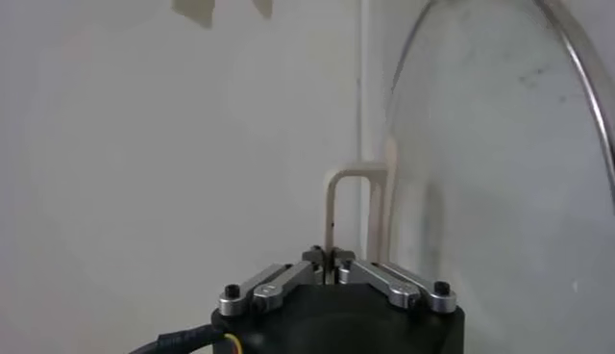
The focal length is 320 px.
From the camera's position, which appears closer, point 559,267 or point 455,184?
point 559,267

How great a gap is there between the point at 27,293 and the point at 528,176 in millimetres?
894

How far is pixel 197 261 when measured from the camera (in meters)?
0.647

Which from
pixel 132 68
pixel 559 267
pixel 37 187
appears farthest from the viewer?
pixel 37 187

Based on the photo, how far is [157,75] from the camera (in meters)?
0.575

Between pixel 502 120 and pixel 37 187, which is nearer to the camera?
pixel 502 120

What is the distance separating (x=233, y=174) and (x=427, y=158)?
1.410 feet

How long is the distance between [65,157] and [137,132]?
0.501 ft

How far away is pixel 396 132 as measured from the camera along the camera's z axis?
0.345 metres

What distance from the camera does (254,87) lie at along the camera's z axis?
0.581 metres

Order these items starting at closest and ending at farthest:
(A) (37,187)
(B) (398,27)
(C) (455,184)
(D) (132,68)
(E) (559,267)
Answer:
1. (E) (559,267)
2. (C) (455,184)
3. (B) (398,27)
4. (D) (132,68)
5. (A) (37,187)

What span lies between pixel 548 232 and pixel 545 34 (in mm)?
79

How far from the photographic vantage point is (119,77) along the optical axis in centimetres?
57.5

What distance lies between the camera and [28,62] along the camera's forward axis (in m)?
0.573

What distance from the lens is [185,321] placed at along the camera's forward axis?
2.210 ft

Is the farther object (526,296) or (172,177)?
(172,177)

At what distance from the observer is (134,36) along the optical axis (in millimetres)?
561

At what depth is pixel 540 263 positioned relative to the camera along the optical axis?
13.2 centimetres

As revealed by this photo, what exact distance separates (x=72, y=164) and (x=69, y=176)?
0.026m

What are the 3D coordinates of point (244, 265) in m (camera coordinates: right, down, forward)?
(-0.129, 0.169, 0.649)

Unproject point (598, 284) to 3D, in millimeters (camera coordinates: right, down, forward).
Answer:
(98, 34, 106)

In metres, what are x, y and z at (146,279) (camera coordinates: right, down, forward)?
(-0.335, 0.202, 0.655)

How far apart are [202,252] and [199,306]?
122mm
